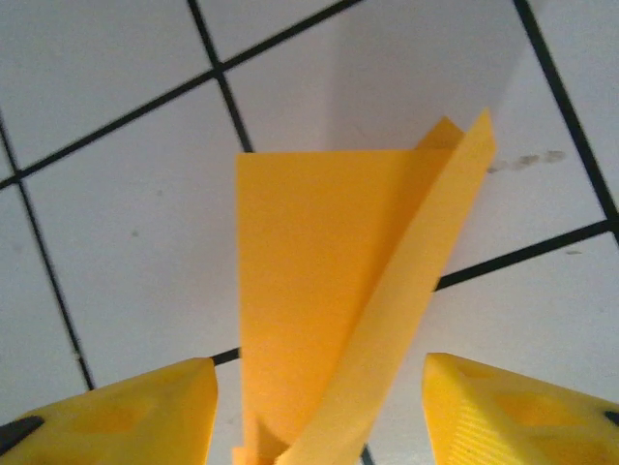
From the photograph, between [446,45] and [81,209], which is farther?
[81,209]

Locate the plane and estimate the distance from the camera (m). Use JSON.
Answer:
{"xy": [309, 292], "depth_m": 0.129}

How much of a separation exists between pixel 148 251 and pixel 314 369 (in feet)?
0.257

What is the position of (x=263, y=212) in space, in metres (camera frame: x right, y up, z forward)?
(-0.016, 0.008, 0.133)

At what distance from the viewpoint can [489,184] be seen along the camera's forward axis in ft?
0.400

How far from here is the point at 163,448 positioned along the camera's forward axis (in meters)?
0.065

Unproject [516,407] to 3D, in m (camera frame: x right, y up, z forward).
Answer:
(0.038, -0.031, 0.069)

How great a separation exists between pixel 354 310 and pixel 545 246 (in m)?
0.063

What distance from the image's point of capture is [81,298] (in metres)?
0.156

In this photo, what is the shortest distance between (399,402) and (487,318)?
41 millimetres

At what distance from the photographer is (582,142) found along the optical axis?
116 mm

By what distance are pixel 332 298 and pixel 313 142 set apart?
0.177 ft

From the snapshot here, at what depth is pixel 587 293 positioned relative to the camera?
4.60 inches

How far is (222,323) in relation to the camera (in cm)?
14.3

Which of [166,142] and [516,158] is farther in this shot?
[166,142]

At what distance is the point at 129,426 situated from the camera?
0.063 m

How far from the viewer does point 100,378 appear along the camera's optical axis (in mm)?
155
